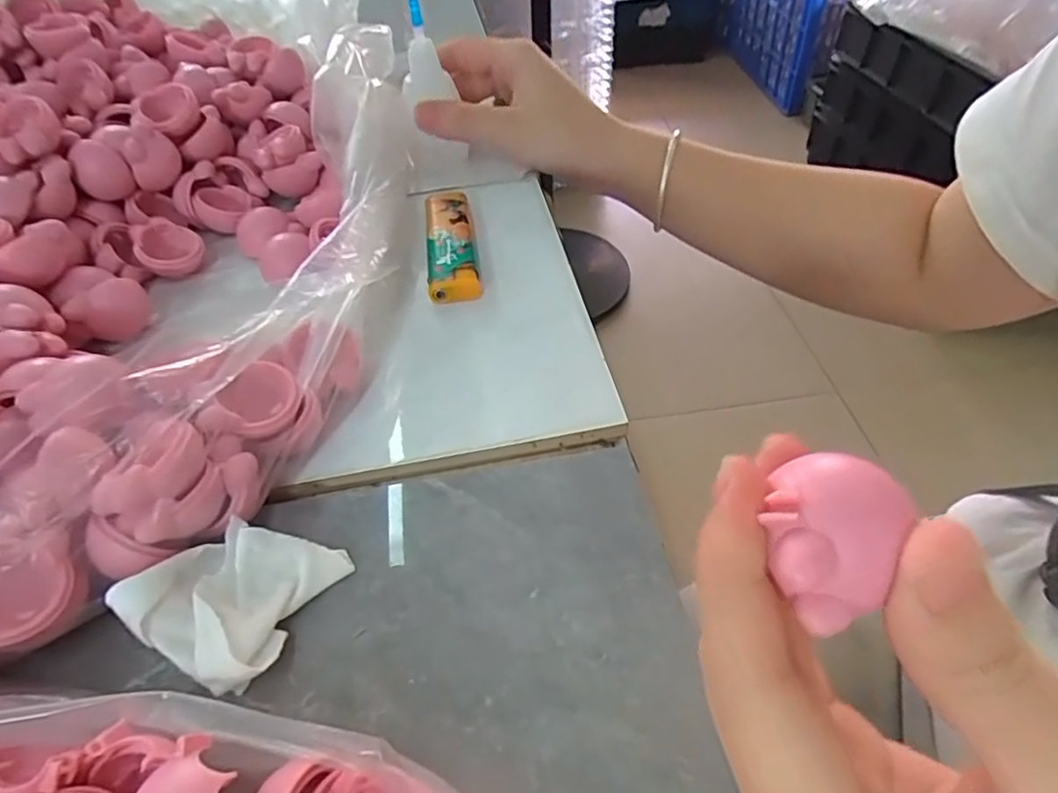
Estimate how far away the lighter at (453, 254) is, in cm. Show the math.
Edges: (441, 191), (456, 302)
Physical span ≈ 5.5 cm
Span in pixels = √((456 - 441)² + (302 - 191)²) = 112 px
Focal length ≈ 630 px
Depth = focal length · physical span / span in pixels = 630 · 5.5 / 112 = 30.9 cm
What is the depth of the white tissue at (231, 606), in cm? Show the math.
Edges: (342, 549), (213, 695)
Physical span ≈ 5.8 cm
Span in pixels = √((342 - 213)² + (695 - 549)²) = 195 px
Depth = focal length · physical span / span in pixels = 630 · 5.8 / 195 = 18.7 cm
